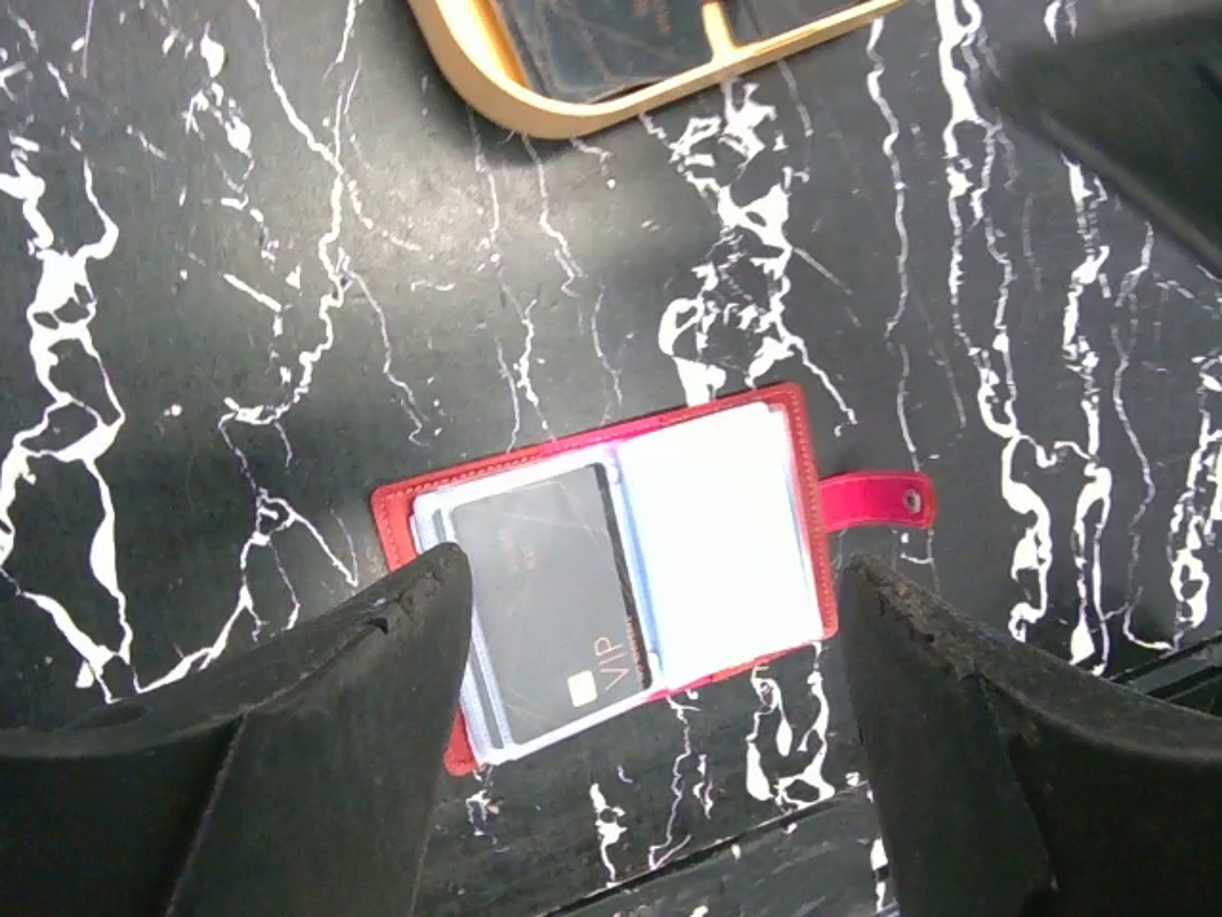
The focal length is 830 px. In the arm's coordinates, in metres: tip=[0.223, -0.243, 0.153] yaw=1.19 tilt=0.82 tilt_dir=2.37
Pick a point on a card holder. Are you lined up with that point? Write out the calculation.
Card holder: pixel (636, 530)
Where the gripper would land if it went straight down: (506, 471)
Error right in the image ≈ 0.046 m
Error up in the image ≈ -0.023 m
Image right, in the arm's axes = (cos(yaw), sin(yaw)) = (cos(1.19), sin(1.19)) = (0.372, 0.928)
Image up, in the arm's axes = (-sin(yaw), cos(yaw)) = (-0.928, 0.372)
Move = error right × image right + error up × image up = 0.046 × (0.372, 0.928) + (-0.023) × (-0.928, 0.372) = (0.038, 0.034) m
Target = tip + move = (0.223, -0.243) + (0.038, 0.034) = (0.261, -0.209) m
Distance to move = √(0.038² + 0.034²) = 0.051 m
Lined up (within 0.02 m)? 0.051 ≥ 0.02, so no
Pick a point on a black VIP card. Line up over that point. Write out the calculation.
Black VIP card: pixel (535, 533)
Where the gripper would land if it went straight down: (506, 471)
Error right in the image ≈ 0.009 m
Error up in the image ≈ -0.021 m
Image right, in the arm's axes = (cos(yaw), sin(yaw)) = (cos(1.19), sin(1.19)) = (0.372, 0.928)
Image up, in the arm's axes = (-sin(yaw), cos(yaw)) = (-0.928, 0.372)
Move = error right × image right + error up × image up = 0.009 × (0.372, 0.928) + (-0.021) × (-0.928, 0.372) = (0.023, 0.001) m
Target = tip + move = (0.223, -0.243) + (0.023, 0.001) = (0.246, -0.242) m
Distance to move = √(0.023² + 0.001²) = 0.023 m
Lined up to begin with (within 0.02 m)? 0.023 ≥ 0.02, so no
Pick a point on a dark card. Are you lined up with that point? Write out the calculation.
Dark card: pixel (598, 46)
Where the gripper would land if it went straight down: (506, 471)
Error right in the image ≈ 0.030 m
Error up in the image ≈ 0.132 m
Image right, in the arm's axes = (cos(yaw), sin(yaw)) = (cos(1.19), sin(1.19)) = (0.372, 0.928)
Image up, in the arm's axes = (-sin(yaw), cos(yaw)) = (-0.928, 0.372)
Move = error right × image right + error up × image up = 0.030 × (0.372, 0.928) + 0.132 × (-0.928, 0.372) = (-0.111, 0.077) m
Target = tip + move = (0.223, -0.243) + (-0.111, 0.077) = (0.112, -0.166) m
Distance to move = √((-0.111)² + 0.077²) = 0.135 m
Lined up (within 0.02 m)? 0.135 ≥ 0.02, so no
